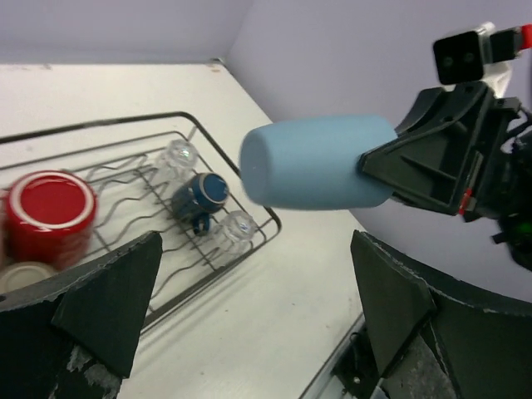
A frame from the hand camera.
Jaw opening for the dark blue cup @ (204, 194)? 6.7 centimetres
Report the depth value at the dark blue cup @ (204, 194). 45.4 centimetres
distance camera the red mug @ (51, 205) 32.9 centimetres
